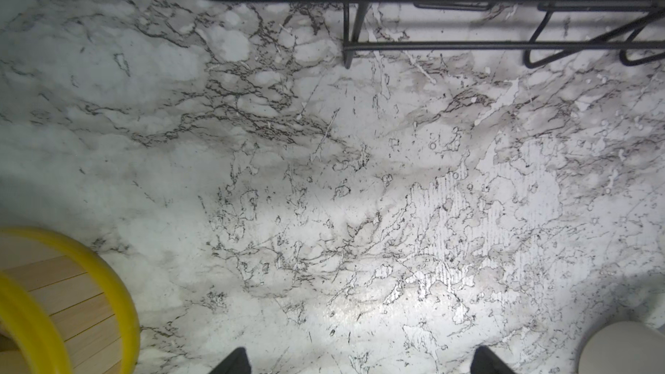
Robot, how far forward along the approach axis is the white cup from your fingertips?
6.0 cm or so.
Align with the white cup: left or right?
Right for the white cup.
